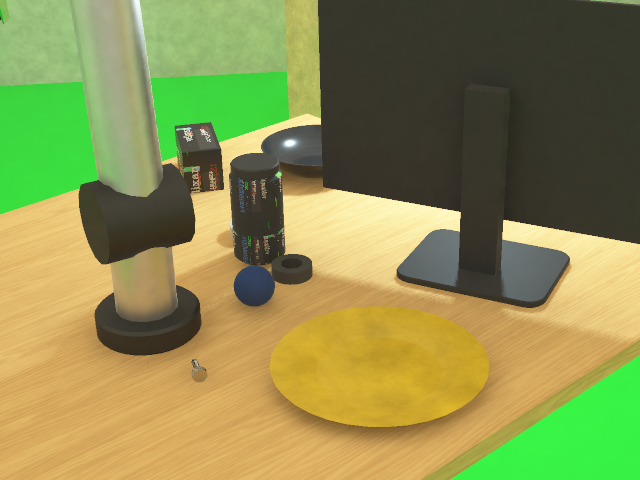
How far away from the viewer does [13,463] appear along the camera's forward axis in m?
1.211

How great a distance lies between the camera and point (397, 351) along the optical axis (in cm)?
138.7

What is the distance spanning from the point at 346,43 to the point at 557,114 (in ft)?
1.025

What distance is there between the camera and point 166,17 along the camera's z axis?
15.324 feet

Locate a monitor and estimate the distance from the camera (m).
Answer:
(486, 128), 1.458 m

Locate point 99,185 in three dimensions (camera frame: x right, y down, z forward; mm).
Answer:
(-270, -67, 1337)

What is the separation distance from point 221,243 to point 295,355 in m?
0.363

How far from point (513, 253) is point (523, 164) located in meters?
0.173

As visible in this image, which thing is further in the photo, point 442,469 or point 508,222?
point 508,222

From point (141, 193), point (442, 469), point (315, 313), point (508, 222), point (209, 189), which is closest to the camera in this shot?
point (442, 469)

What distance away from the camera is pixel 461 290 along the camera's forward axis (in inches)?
59.74

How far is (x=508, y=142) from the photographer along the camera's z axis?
1.481m

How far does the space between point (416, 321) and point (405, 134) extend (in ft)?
0.923

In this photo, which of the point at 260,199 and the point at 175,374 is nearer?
the point at 175,374

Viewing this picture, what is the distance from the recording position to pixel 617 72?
4.504 feet

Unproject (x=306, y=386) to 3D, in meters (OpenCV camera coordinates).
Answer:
(-0.016, 0.176, 1.312)

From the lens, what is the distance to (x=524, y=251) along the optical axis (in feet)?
5.285

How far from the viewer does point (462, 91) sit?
148.1 cm
